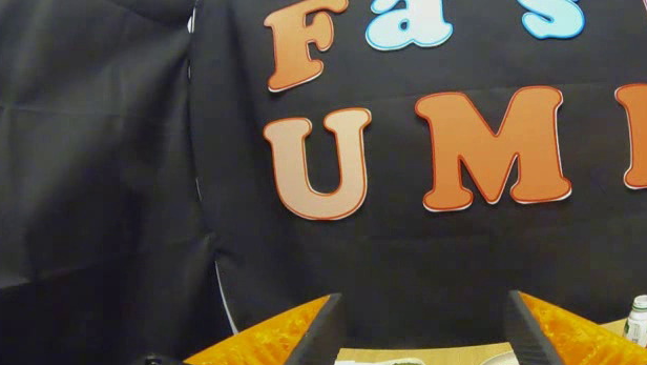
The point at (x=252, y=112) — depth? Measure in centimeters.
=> 100.1
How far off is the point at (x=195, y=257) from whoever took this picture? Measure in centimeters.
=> 104.5
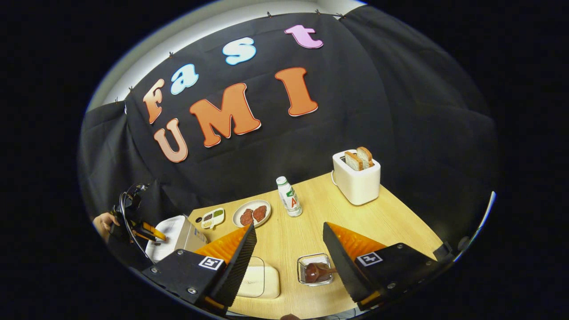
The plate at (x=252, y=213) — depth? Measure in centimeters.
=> 64.4
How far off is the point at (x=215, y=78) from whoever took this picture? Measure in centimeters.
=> 60.7
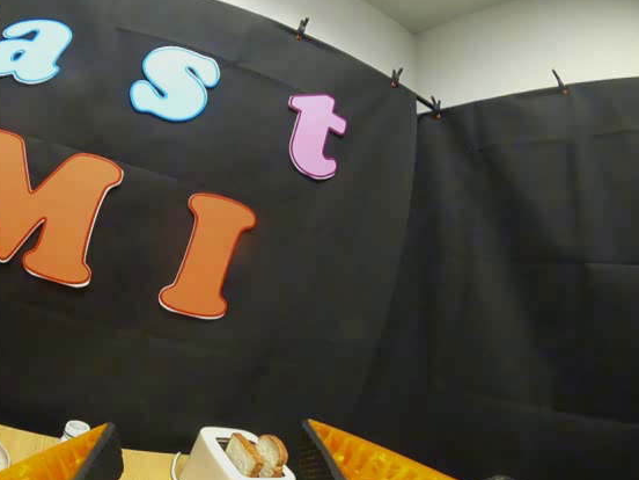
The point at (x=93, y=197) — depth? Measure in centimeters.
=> 67.7
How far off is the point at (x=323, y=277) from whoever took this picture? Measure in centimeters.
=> 98.6
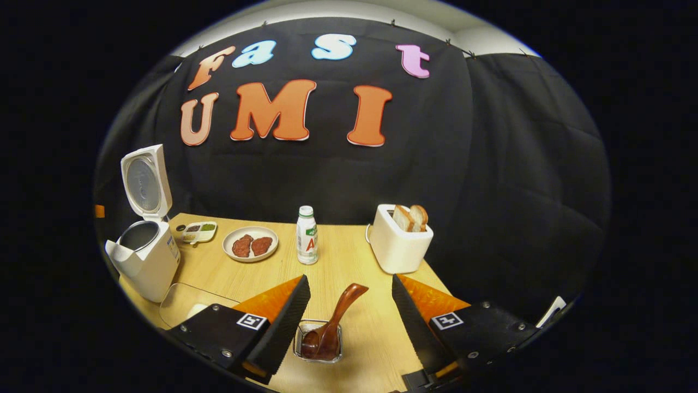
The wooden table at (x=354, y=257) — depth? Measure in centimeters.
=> 55.0
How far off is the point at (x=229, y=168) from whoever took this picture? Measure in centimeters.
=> 67.5
